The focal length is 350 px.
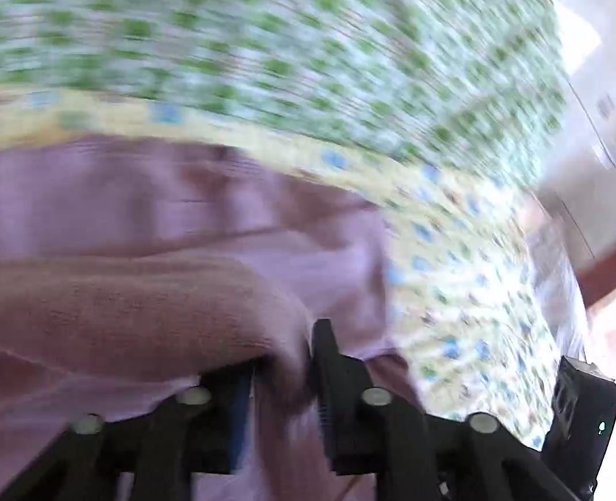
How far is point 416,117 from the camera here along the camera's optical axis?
1.483 feet

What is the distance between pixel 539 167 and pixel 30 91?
0.908 m

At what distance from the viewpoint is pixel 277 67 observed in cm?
32.2

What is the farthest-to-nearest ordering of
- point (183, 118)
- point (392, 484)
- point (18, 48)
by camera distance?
point (183, 118) > point (18, 48) > point (392, 484)

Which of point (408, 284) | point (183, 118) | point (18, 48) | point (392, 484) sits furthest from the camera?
point (408, 284)

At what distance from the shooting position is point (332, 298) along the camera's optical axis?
0.348m

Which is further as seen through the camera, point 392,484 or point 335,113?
point 335,113

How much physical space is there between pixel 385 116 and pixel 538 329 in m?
0.525

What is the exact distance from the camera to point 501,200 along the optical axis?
0.686 meters

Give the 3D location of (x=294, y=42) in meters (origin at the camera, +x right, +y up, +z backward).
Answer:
(-0.010, 0.202, -0.303)

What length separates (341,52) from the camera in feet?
1.088

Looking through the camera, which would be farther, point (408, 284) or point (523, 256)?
point (523, 256)

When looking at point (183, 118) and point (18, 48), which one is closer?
point (18, 48)

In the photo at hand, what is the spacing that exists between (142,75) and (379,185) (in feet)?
1.091

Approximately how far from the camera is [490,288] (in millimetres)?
541

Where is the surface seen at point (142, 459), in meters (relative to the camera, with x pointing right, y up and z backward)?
(-0.032, -0.042, -0.056)

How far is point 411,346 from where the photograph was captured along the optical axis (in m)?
0.390

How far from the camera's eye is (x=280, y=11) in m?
0.268

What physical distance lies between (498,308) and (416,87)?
1.243ft

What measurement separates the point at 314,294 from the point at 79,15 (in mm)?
329

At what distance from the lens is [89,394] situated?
200mm

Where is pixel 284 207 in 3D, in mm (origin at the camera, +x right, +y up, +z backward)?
(-24, 46, -376)

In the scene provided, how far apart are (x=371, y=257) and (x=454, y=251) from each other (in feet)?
0.641
